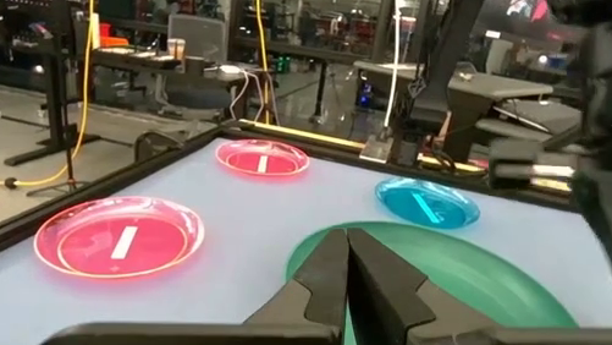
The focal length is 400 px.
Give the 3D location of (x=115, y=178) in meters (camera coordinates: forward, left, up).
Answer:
(0.519, 0.251, -0.007)

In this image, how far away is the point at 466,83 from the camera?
3.713ft

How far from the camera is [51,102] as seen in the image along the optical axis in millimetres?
2463

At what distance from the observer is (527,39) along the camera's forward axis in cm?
115.7

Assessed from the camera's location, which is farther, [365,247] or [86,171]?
[86,171]

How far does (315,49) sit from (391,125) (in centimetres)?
283.7

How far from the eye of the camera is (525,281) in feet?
1.242

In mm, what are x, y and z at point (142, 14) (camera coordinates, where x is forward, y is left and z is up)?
(3520, 1462, 1412)

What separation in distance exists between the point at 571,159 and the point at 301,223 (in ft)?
0.993

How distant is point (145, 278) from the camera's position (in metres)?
0.360

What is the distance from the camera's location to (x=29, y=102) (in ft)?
11.445

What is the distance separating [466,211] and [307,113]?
121.87 inches

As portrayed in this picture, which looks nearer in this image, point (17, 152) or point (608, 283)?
point (608, 283)

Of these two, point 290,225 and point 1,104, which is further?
point 1,104

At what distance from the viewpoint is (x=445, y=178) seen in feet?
2.282

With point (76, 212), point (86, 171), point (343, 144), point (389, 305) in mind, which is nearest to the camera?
point (389, 305)

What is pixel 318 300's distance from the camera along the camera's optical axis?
6.5 cm

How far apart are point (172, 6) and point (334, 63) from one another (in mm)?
1522

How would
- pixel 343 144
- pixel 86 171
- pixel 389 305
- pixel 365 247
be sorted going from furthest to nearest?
pixel 86 171 → pixel 343 144 → pixel 365 247 → pixel 389 305

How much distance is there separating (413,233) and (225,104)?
2.395 metres

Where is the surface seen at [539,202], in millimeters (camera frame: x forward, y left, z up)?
(662, -393, -51)

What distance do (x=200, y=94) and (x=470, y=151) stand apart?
6.774 feet

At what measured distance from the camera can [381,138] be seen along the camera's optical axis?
793mm
